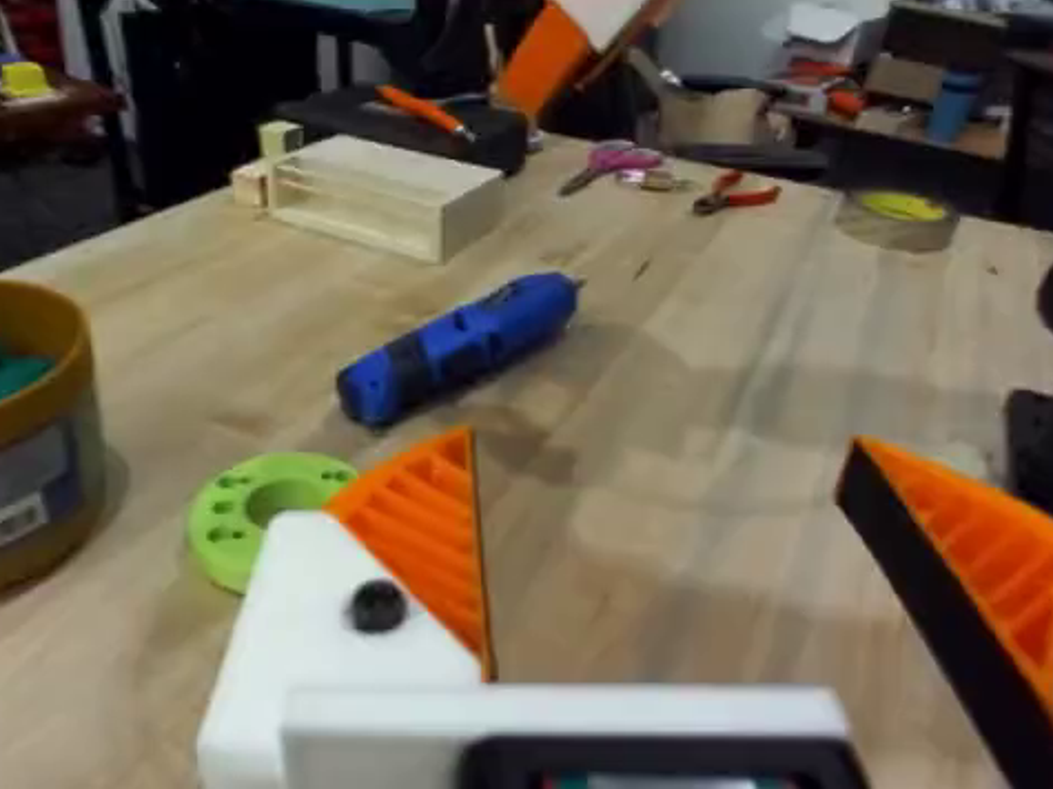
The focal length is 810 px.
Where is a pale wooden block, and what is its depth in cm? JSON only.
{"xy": [389, 198], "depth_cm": 68.6}
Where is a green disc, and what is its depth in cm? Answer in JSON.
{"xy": [275, 482], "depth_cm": 40.4}
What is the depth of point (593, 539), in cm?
40.9
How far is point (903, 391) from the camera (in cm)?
54.7
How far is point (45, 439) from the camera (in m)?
0.34
